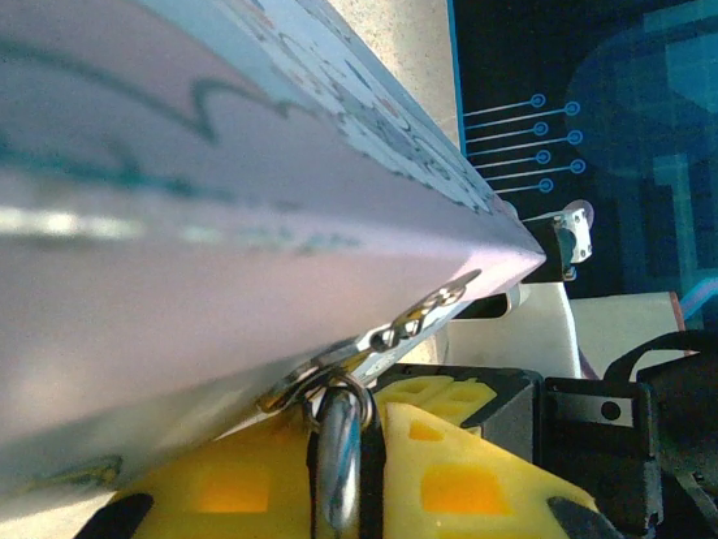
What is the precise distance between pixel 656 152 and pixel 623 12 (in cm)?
17.6

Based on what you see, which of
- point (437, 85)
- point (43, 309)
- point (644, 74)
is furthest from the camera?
point (644, 74)

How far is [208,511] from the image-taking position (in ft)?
0.199

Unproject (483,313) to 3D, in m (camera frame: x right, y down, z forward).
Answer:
(0.046, 0.016, 0.192)

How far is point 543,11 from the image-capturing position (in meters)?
0.648

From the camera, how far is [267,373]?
0.240 feet

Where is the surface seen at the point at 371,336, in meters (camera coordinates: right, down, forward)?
(0.002, 0.011, 0.087)

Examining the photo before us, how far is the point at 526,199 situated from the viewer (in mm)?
662

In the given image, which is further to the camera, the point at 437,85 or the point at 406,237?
the point at 437,85

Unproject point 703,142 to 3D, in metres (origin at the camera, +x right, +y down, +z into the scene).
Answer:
(0.389, -0.144, 0.577)

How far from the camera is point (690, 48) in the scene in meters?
0.580

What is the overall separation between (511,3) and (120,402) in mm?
748

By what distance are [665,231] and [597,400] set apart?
1.685 ft

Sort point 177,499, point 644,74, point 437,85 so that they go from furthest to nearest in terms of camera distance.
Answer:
1. point 644,74
2. point 437,85
3. point 177,499

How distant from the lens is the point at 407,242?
76mm

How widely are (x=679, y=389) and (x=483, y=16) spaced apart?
0.615 metres

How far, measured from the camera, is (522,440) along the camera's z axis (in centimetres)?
15.0

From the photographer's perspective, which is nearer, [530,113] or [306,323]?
[306,323]

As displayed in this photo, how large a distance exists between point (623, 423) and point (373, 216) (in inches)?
5.48

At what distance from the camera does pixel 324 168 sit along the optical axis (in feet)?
0.221

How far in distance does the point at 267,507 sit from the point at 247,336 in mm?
21

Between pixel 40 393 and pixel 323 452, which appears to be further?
pixel 323 452

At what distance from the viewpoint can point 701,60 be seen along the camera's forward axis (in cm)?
57.6
